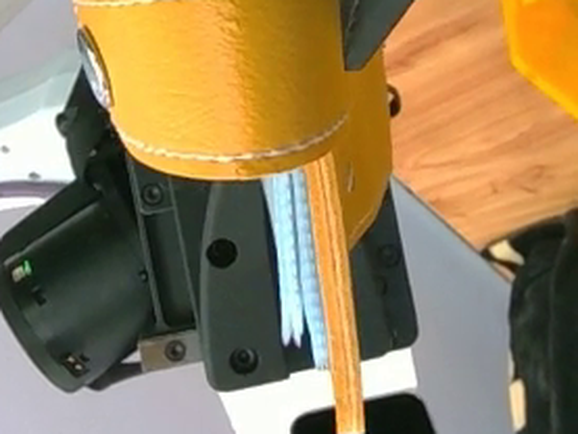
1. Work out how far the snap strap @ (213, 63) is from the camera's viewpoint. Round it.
11cm
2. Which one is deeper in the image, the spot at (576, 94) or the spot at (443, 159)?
the spot at (443, 159)
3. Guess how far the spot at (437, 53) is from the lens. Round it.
80cm
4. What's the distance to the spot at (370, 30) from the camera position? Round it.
12cm
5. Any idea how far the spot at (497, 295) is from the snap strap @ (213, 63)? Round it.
107cm
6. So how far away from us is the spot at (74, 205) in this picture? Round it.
34cm
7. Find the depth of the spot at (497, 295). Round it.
114cm
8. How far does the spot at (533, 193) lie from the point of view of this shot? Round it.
88cm
